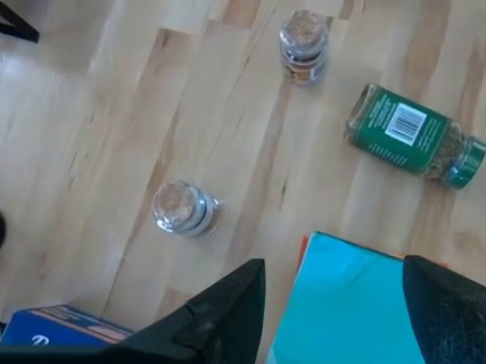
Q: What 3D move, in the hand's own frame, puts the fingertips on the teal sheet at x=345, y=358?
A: 1.1 in right, 6.1 in down, 5.4 in forward
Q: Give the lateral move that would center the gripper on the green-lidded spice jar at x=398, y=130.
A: 2.7 in right
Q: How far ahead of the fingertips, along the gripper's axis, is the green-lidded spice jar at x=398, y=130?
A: 7.7 in
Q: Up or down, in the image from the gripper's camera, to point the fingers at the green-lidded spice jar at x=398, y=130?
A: up
